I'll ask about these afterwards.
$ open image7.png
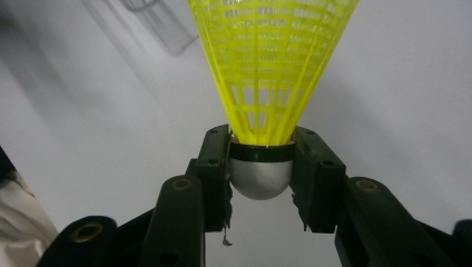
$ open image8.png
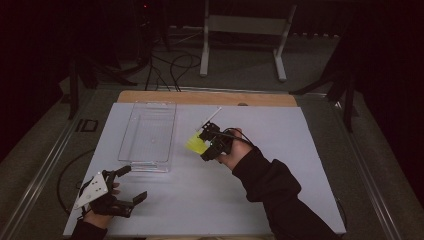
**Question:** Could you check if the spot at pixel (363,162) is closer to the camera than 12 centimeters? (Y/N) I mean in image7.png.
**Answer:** N

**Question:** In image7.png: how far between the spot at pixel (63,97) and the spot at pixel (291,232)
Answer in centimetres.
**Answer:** 25.3 centimeters

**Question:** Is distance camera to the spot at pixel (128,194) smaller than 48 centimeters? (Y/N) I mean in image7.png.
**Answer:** Y

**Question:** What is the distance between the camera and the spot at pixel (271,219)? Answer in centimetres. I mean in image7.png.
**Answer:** 21.6 centimeters

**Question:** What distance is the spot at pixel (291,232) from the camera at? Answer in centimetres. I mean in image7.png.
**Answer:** 21.4 centimeters

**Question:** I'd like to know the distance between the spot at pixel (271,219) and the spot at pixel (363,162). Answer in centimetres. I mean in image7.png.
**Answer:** 9.6 centimeters

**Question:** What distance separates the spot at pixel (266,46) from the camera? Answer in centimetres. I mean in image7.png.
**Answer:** 6.2 centimeters

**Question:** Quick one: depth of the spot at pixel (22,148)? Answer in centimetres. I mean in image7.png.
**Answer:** 23.5 centimeters

